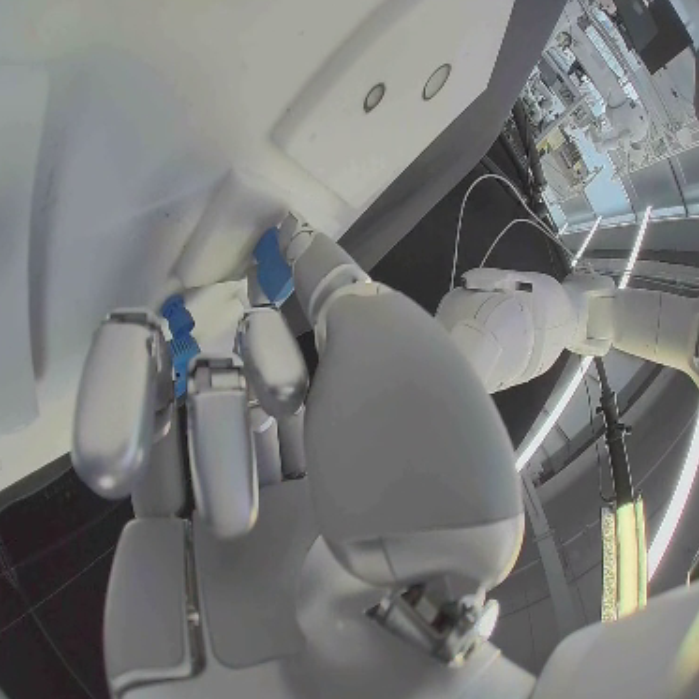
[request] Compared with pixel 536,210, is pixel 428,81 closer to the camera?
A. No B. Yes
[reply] B
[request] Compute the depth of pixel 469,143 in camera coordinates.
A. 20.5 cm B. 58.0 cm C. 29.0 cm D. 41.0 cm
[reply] C
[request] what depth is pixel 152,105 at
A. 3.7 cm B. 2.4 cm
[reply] A
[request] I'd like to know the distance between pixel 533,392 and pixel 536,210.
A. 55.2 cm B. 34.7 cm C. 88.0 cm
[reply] C
